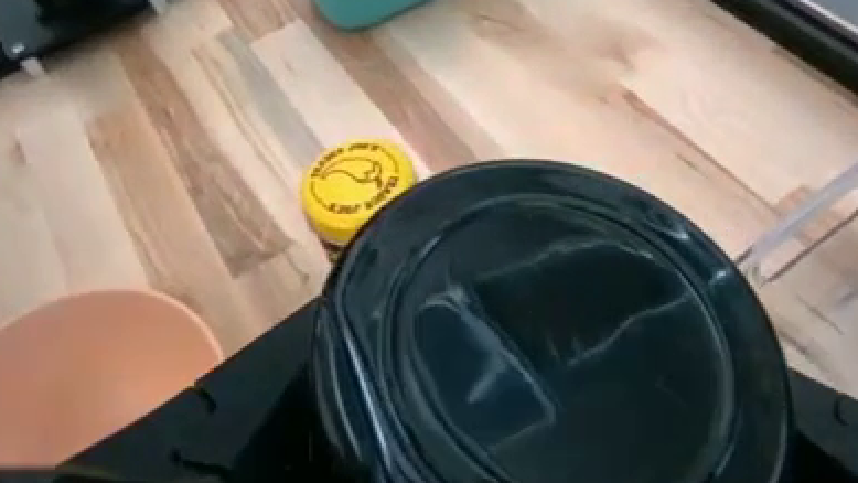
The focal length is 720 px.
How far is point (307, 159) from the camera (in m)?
0.454
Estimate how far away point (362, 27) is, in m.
0.514
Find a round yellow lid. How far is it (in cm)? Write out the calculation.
Location: (360, 188)
Opposite edges: (308, 224), (396, 143)
Size in pixels = √((396 − 308)² + (224 − 143)²) = 120 px
Physical size ≈ 5.0 cm
Distance = focal length × physical size / size in pixels = 720 × 5.0 / 120 = 30.0 cm
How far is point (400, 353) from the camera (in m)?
0.061
